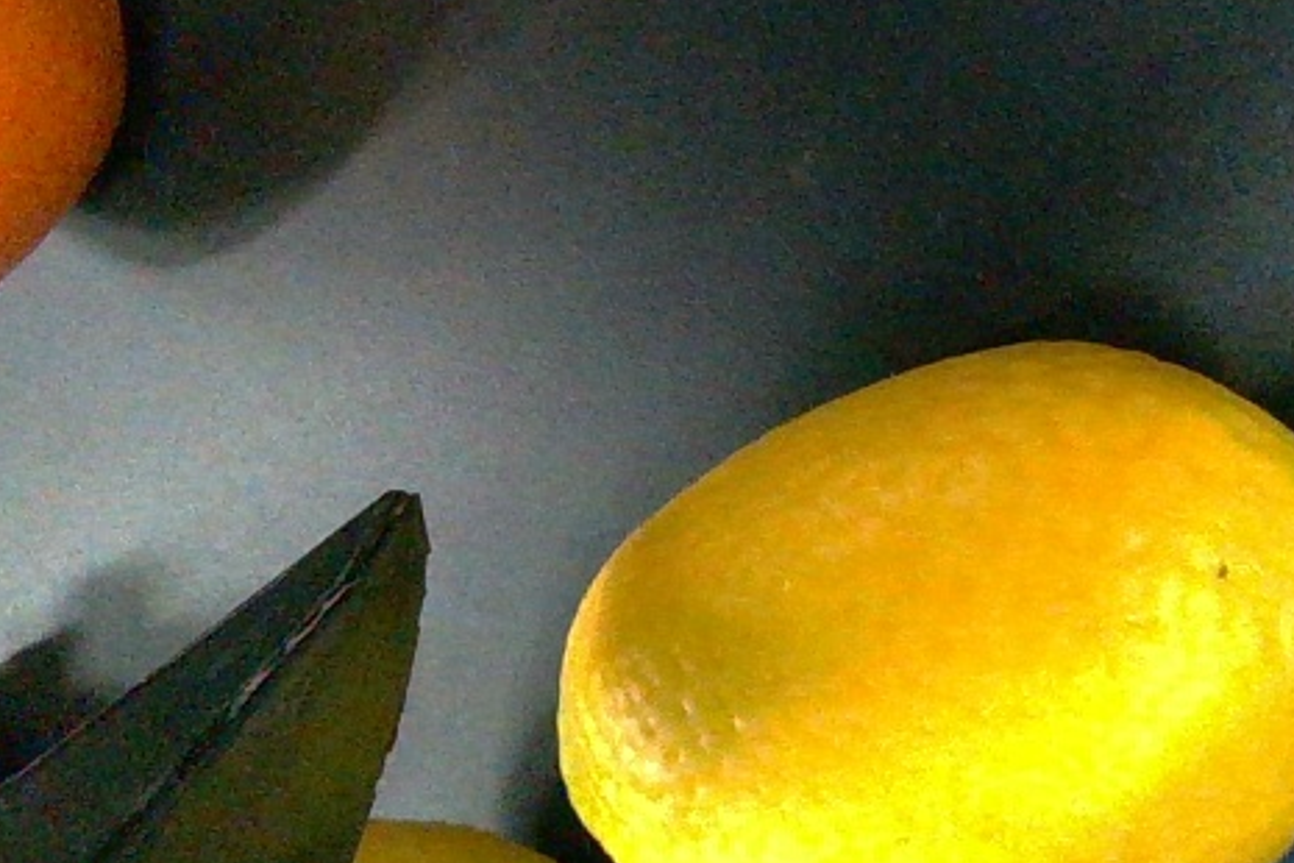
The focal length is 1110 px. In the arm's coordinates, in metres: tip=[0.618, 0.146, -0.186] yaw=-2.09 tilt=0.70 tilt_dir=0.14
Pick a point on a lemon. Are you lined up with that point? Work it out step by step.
Lemon: at (972, 636)
Where the gripper would land if lowered straight down: (865, 537)
Offset right in the image ≈ 0.014 m
Offset up in the image ≈ -0.004 m
Image right, in the arm's axes = (cos(yaw), sin(yaw)) = (cos(-2.09), sin(-2.09)) = (-0.496, -0.868)
Image up, in the arm's axes = (-sin(yaw), cos(yaw)) = (0.868, -0.496)
Move = offset right × image right + offset up × image up = 0.014 × (-0.496, -0.868) + (-0.004) × (0.868, -0.496) = (-0.010, -0.010) m
Goal = tip + move = (0.618, 0.146) + (-0.010, -0.010) = (0.608, 0.136) m
Distance to move = √((-0.010)² + (-0.010)²) = 0.014 m
Lined up (within 0.02 m)? 0.014 < 0.02, so yes
